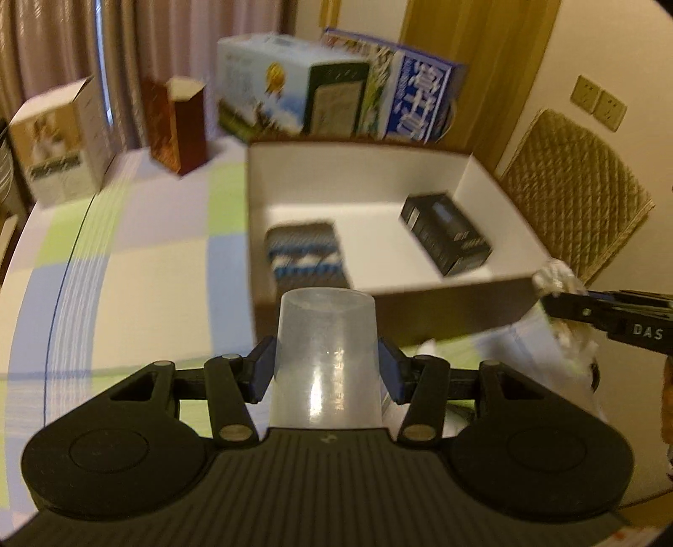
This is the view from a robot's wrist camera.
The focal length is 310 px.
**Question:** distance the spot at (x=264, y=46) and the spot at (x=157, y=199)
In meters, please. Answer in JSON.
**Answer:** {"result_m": 0.298}

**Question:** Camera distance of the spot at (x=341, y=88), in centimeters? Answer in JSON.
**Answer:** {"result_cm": 40.6}

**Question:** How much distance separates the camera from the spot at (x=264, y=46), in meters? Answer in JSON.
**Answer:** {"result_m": 0.403}

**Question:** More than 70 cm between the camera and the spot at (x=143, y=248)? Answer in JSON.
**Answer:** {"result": false}

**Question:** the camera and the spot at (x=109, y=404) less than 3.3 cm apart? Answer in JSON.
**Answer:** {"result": false}

